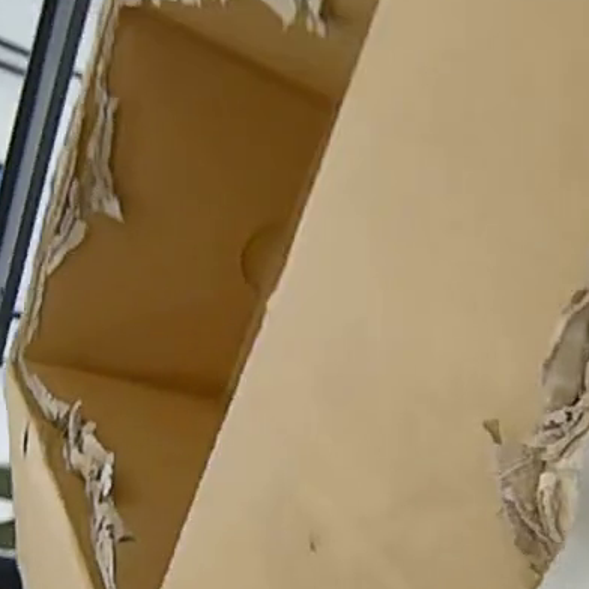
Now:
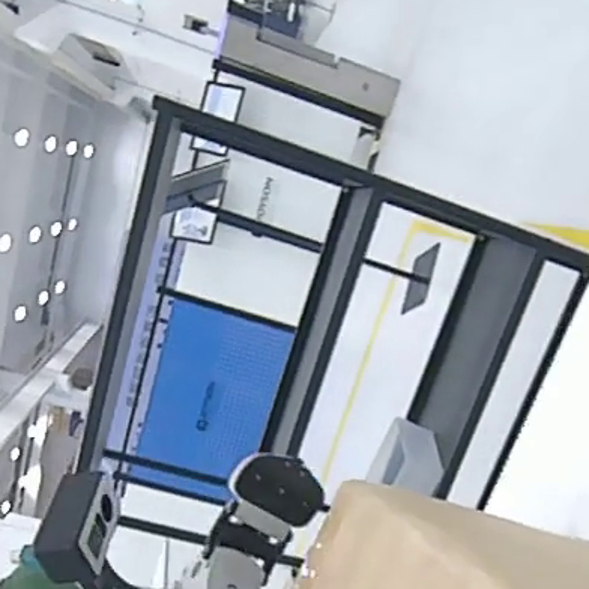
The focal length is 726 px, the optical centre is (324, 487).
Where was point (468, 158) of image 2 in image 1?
out of view
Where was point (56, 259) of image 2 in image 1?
out of view
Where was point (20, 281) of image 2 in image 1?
out of view
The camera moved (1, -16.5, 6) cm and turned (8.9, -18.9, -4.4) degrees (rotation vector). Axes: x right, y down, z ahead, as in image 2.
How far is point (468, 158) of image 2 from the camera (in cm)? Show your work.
Same point in image 1: out of view, so can't triangulate
Depth ≈ 295.2 cm
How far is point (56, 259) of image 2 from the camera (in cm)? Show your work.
Same point in image 1: out of view, so can't triangulate
Depth ≈ 596.4 cm
